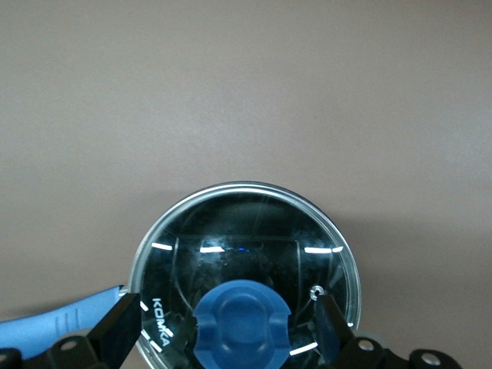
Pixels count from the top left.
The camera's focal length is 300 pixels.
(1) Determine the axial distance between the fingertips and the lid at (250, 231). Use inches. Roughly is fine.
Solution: approximately 2 inches
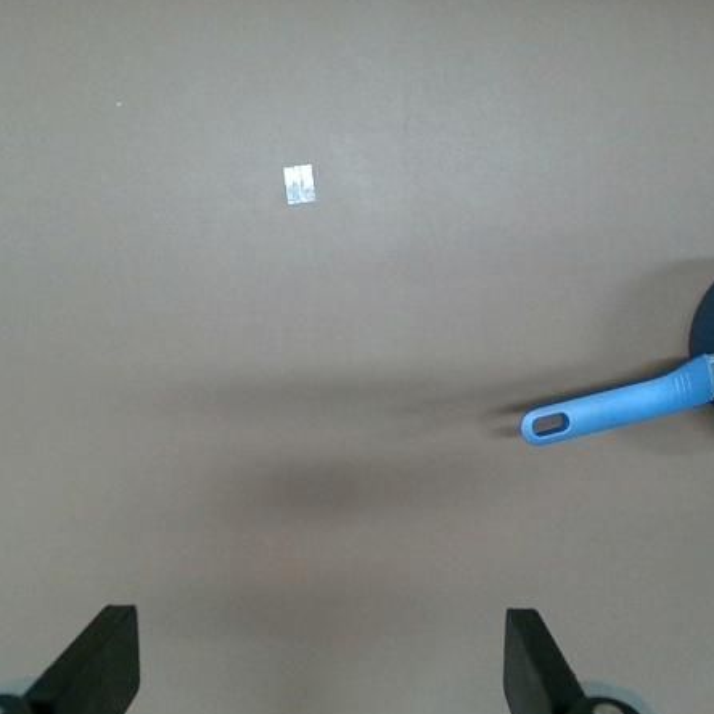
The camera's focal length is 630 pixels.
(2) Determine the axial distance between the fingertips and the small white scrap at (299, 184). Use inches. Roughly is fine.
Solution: approximately 15 inches
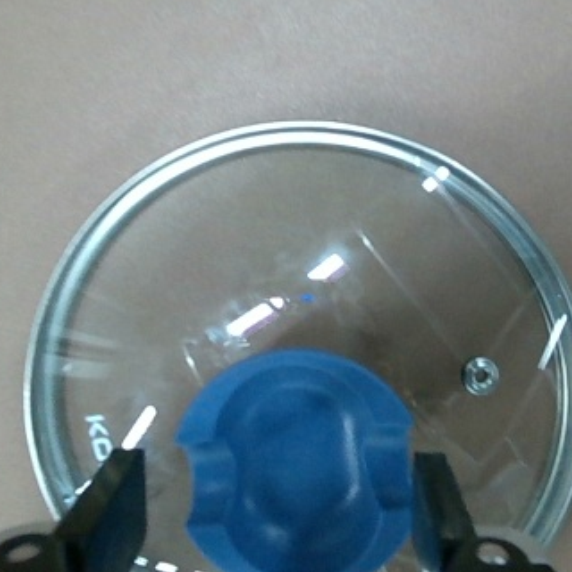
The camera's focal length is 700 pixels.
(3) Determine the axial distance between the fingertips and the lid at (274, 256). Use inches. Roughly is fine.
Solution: approximately 2 inches
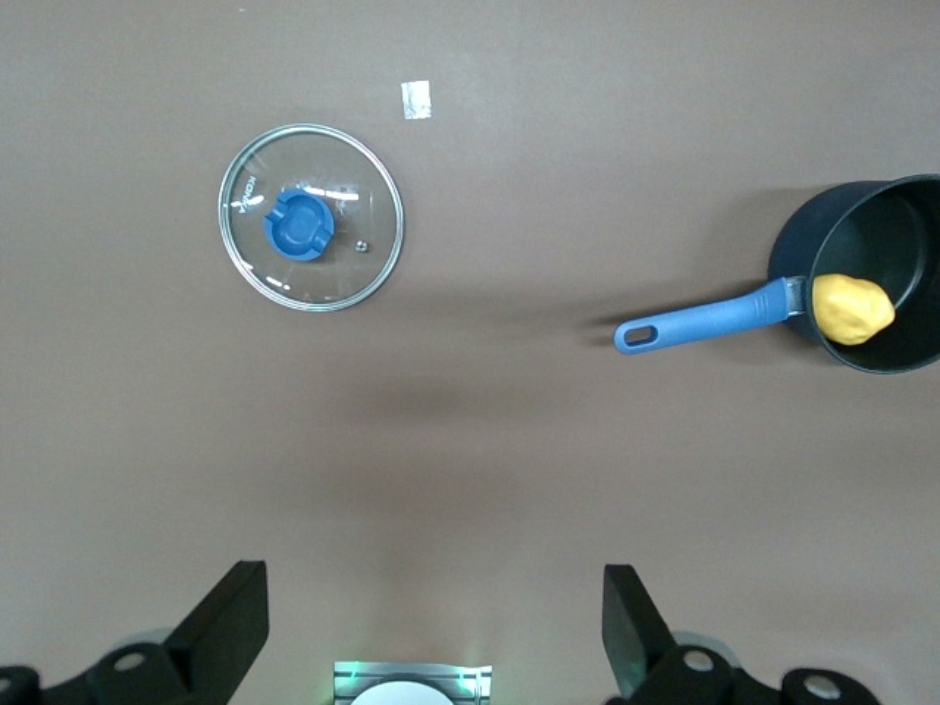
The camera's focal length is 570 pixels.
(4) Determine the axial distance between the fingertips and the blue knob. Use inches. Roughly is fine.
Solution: approximately 13 inches
